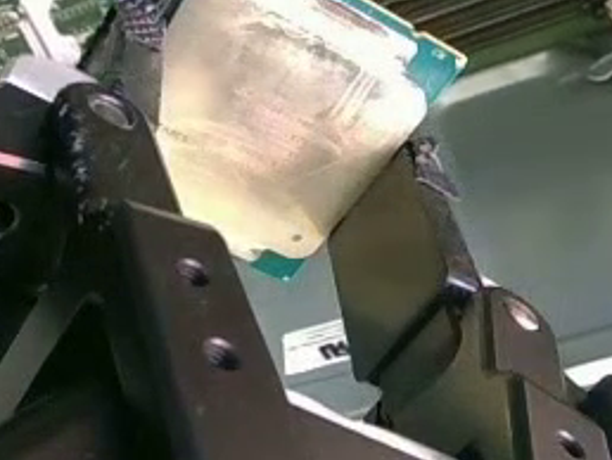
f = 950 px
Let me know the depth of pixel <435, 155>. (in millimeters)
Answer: 155 mm
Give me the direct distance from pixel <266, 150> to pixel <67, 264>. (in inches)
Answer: 2.2 in
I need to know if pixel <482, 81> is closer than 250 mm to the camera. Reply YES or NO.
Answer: NO
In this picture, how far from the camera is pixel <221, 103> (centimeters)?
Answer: 14.0 cm
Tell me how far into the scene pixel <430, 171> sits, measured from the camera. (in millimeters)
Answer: 150 mm
